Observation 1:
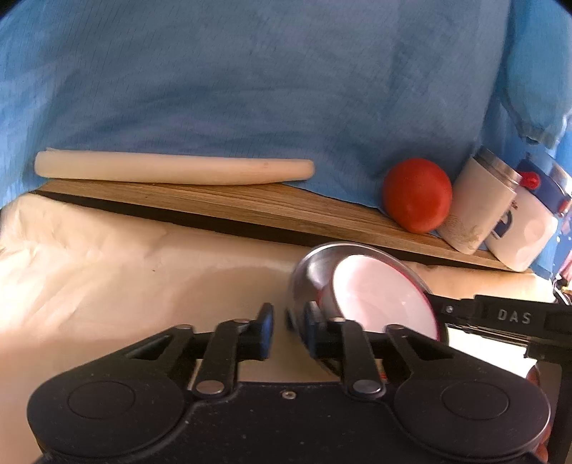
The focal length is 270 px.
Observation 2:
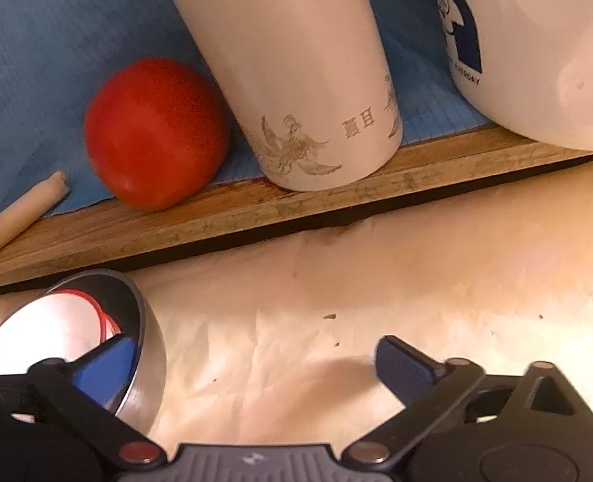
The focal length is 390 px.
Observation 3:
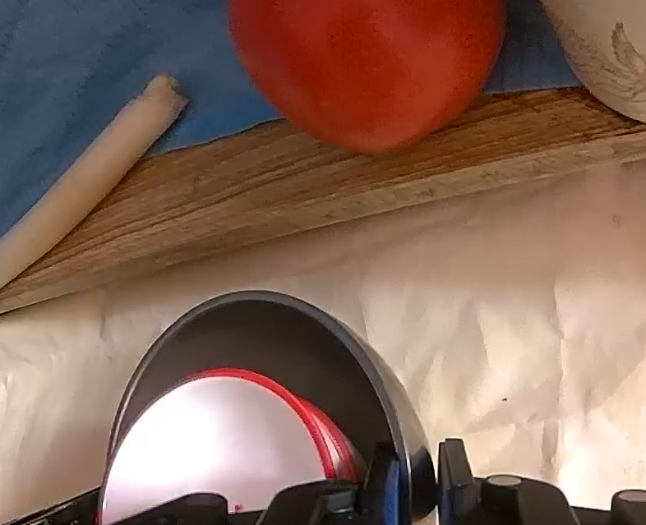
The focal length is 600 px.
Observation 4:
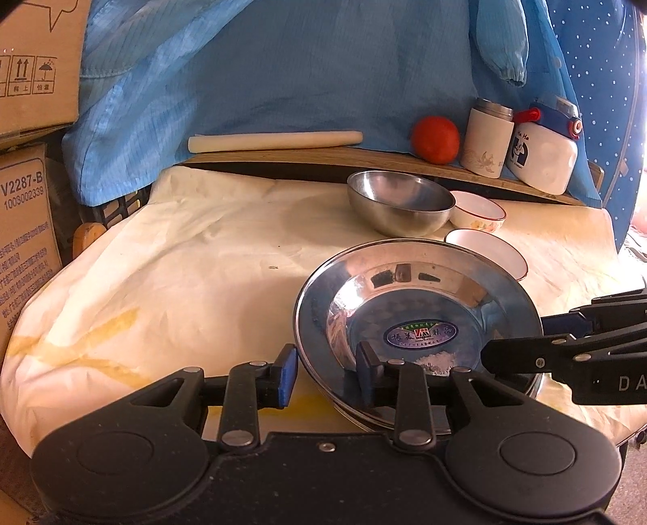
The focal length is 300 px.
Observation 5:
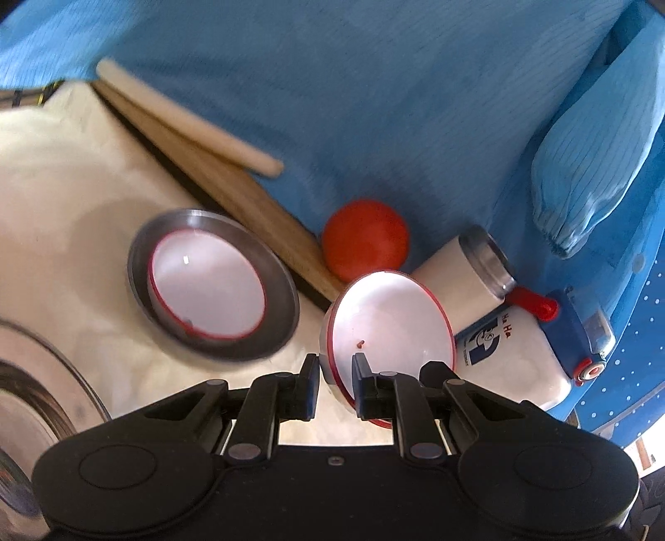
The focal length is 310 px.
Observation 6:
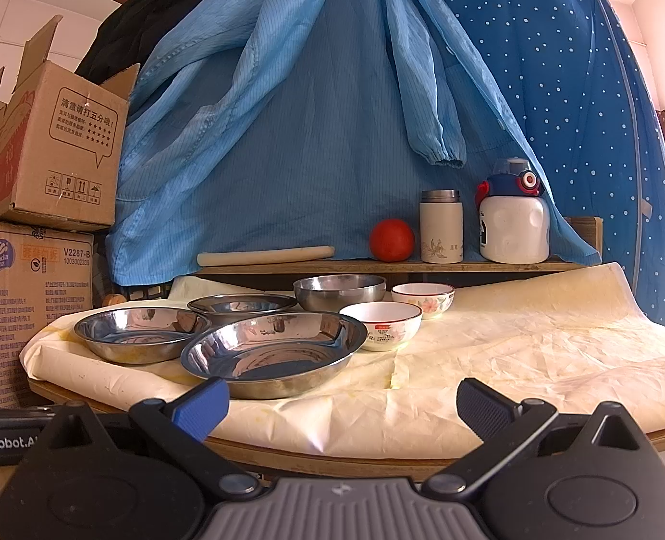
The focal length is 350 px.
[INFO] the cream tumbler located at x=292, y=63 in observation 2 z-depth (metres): 0.114
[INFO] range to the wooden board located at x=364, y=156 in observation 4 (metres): 0.364
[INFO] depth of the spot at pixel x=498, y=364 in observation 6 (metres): 0.280
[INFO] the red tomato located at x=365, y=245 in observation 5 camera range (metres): 0.232
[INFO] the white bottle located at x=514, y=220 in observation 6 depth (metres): 0.451
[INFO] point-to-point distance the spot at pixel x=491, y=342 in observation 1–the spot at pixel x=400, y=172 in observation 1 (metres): 0.236
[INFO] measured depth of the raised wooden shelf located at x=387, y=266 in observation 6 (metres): 0.527
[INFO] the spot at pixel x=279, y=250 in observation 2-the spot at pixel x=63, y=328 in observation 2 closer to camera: spot at pixel x=63, y=328 in observation 2
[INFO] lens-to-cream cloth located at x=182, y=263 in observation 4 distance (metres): 0.253
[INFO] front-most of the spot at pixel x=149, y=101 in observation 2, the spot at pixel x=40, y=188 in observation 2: spot at pixel x=149, y=101 in observation 2
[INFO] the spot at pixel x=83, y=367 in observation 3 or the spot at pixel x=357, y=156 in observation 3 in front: spot at pixel x=357, y=156 in observation 3
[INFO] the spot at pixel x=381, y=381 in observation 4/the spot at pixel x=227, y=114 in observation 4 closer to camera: spot at pixel x=381, y=381 in observation 4
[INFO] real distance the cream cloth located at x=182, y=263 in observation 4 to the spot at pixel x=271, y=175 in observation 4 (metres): 0.188
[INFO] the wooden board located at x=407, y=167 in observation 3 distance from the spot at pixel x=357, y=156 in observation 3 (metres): 0.018
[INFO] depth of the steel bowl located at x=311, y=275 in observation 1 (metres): 0.162
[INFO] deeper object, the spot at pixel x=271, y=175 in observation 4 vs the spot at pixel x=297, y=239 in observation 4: spot at pixel x=271, y=175 in observation 4
